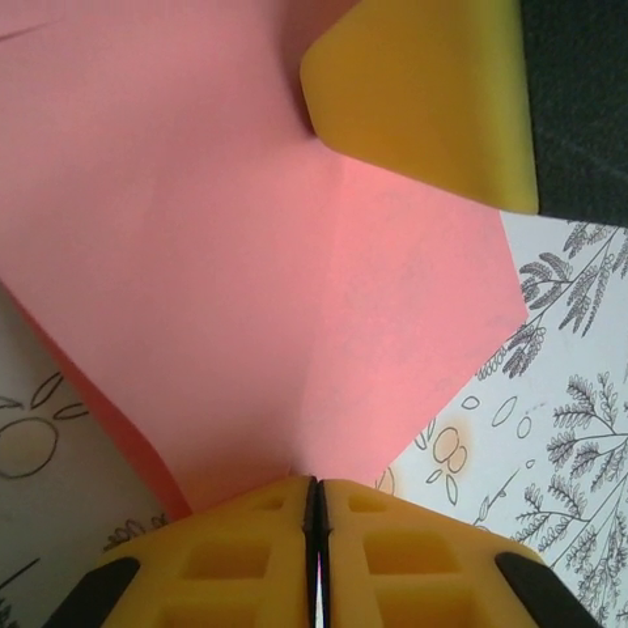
Input: What is the Euclidean distance from the gripper fingertips to the pink paper at [280, 301], in cm? A rough figure will do.
Output: approx. 4 centimeters
